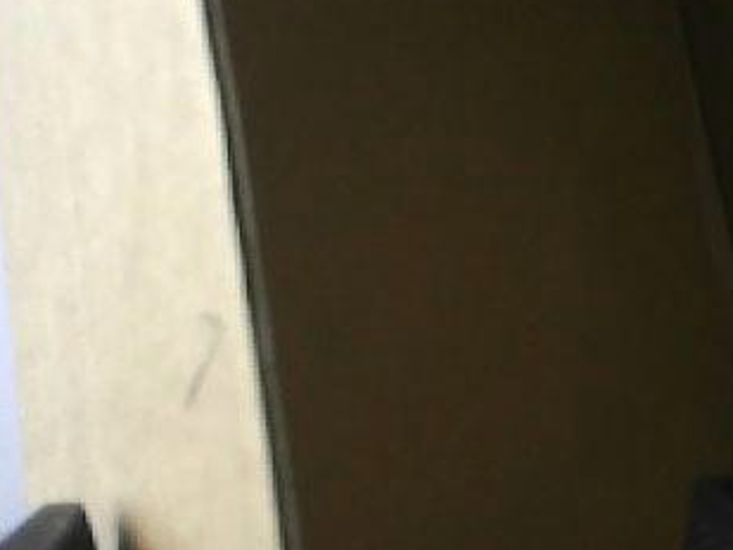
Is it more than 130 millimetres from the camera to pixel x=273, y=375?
Nope.
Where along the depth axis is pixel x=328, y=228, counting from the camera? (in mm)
The camera is 106 millimetres from pixel x=328, y=228.
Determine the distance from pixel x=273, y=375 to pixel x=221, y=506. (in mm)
The distance is about 13 millimetres.
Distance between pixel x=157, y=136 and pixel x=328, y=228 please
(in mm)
My estimate is 19 millimetres.
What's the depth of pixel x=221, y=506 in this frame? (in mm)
101 millimetres.
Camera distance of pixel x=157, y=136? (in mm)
I'd say 111 millimetres.
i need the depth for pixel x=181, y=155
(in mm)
106 millimetres or so.
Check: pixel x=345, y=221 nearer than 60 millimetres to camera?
Nope.
